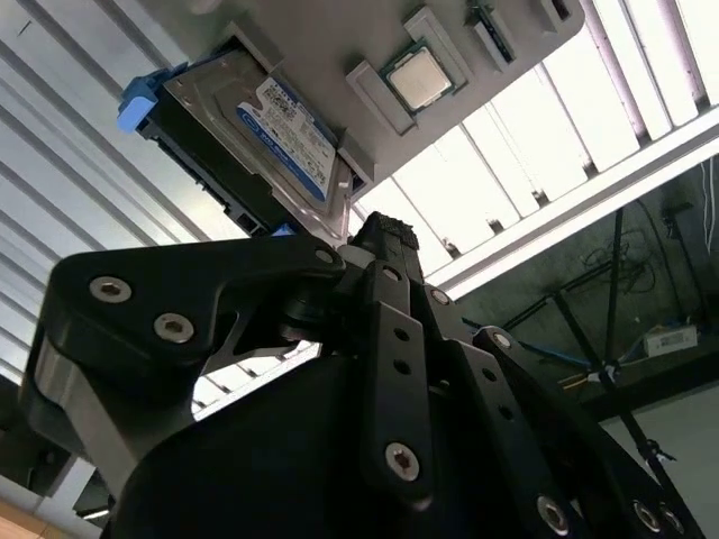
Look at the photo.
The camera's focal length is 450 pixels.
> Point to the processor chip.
(417, 78)
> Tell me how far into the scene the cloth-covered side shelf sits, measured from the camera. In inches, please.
I'd need a view that shows the cloth-covered side shelf, and this one doesn't.
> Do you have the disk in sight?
Yes
